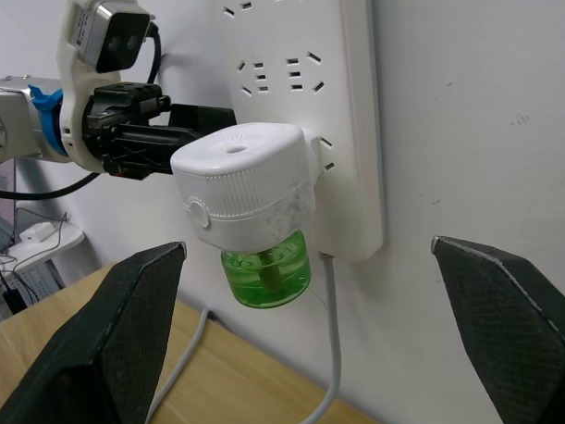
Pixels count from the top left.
depth reading for the spot at [108, 133] = 23 cm
the mosquito repellent heater at pixel [247, 191] z-depth = 14 cm
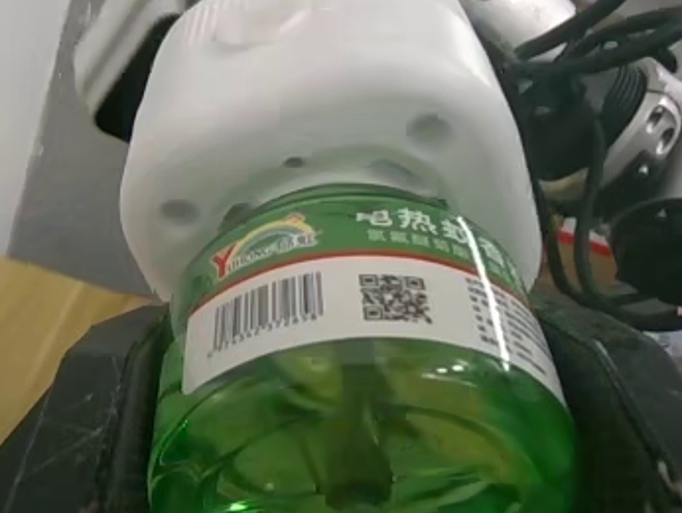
depth reading for the spot at [655, 103] = 29 cm
the spot at [56, 415] z-depth = 7 cm
